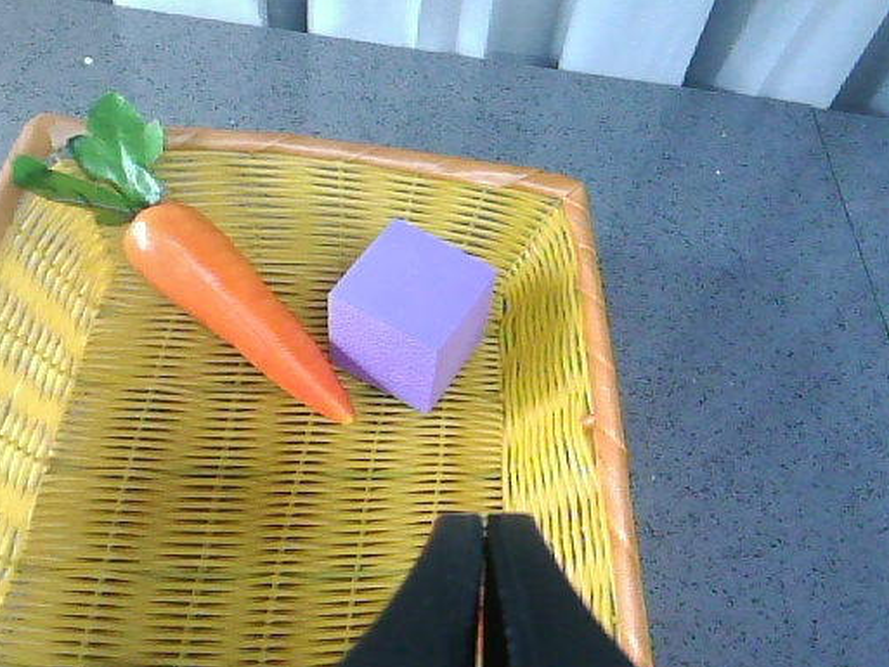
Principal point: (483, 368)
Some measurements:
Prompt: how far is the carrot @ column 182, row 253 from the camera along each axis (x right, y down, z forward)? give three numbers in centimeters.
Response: (-14.1, -5.4, 40.2)

